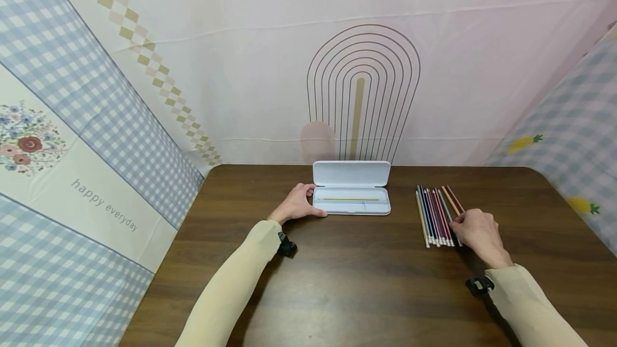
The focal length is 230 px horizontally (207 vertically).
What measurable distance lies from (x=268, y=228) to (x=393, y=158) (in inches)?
17.12

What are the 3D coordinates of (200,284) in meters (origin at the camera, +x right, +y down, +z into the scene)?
(-0.234, 0.270, 0.507)

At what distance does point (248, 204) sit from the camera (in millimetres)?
653

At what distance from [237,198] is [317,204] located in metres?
0.238

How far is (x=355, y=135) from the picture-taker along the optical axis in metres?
0.637

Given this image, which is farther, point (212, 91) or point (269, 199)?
point (269, 199)

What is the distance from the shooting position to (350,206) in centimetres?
61.0

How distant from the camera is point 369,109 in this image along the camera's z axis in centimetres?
57.0

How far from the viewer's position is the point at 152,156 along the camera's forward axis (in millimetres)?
509

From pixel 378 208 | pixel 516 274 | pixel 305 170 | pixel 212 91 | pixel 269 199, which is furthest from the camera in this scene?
pixel 305 170

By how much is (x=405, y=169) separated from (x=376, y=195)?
191 millimetres

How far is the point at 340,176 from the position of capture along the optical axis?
24.98 inches

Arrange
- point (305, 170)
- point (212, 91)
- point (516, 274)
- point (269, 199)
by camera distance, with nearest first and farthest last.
point (516, 274) → point (212, 91) → point (269, 199) → point (305, 170)

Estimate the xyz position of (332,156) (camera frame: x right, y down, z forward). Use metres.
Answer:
(0.079, -0.060, 0.707)

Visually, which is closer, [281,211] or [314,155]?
[281,211]

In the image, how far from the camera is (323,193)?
64.7cm

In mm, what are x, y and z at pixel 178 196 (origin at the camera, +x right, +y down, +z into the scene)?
(-336, 65, 604)

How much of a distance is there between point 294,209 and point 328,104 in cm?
29.4

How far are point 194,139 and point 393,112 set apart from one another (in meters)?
0.531

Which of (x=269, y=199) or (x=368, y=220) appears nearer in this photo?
(x=368, y=220)

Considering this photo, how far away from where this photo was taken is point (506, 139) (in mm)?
604

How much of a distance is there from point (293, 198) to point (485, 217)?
411 mm

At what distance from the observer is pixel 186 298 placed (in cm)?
48.5
